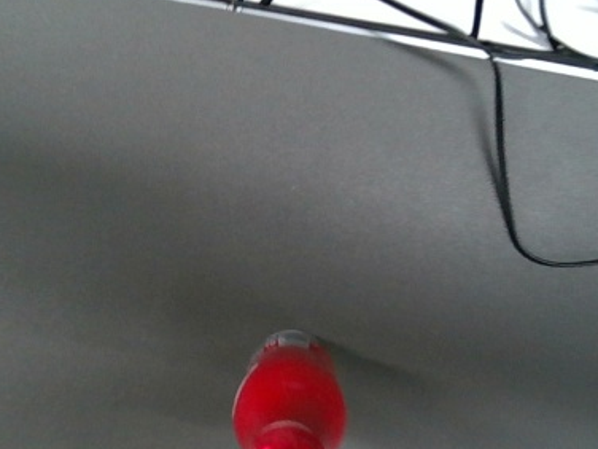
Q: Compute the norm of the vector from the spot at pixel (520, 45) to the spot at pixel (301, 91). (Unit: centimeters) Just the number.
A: 13.7
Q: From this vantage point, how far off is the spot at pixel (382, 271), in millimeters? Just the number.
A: 384
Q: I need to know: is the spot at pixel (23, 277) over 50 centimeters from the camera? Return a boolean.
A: false
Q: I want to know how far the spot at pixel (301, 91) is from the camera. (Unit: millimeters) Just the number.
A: 389
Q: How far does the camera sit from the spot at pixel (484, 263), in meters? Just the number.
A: 0.385
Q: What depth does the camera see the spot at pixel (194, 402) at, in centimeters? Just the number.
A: 37.7
